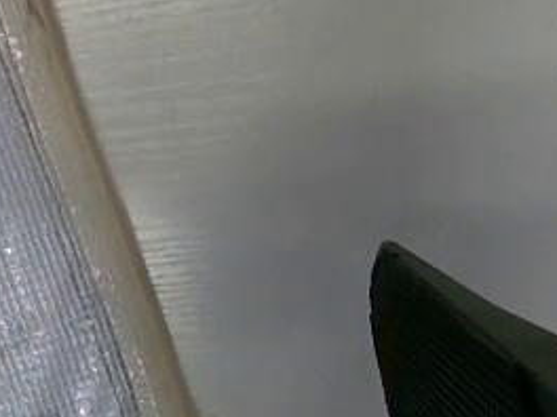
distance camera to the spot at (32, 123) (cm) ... 24
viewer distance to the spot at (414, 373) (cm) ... 12
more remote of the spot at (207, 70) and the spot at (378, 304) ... spot at (207, 70)
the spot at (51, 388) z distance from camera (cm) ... 25
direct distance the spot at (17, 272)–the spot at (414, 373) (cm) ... 16
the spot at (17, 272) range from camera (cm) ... 25
